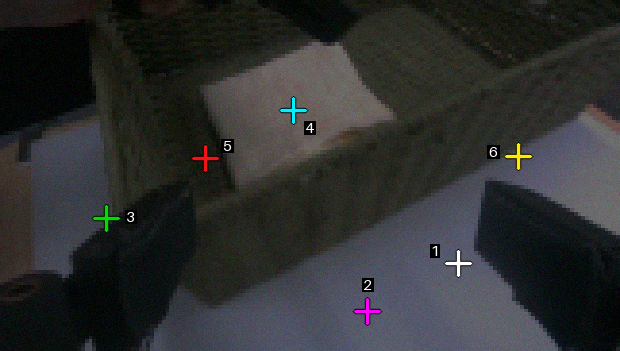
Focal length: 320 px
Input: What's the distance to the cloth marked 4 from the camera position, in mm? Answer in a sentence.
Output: The z-distance from the camera to the cloth marked 4 is 289 millimetres.
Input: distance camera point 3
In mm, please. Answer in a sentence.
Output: The distance from the camera to point 3 is 257 millimetres.
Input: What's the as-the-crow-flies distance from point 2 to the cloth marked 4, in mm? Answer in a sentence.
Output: Point 2 and the cloth marked 4 are 178 millimetres apart.
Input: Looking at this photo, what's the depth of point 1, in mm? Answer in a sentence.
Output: From where the picture was taken, point 1 is about 231 millimetres away.
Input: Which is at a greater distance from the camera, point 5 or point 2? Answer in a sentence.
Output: Of point 5 and point 2, the one sitting further away is point 5.
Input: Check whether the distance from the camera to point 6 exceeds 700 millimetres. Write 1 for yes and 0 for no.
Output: 0
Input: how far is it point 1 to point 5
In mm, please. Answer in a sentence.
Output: A straight line from point 1 to point 5 would be 224 millimetres long.
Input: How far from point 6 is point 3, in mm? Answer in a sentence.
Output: The distance from point 3 to point 6 is 359 millimetres.
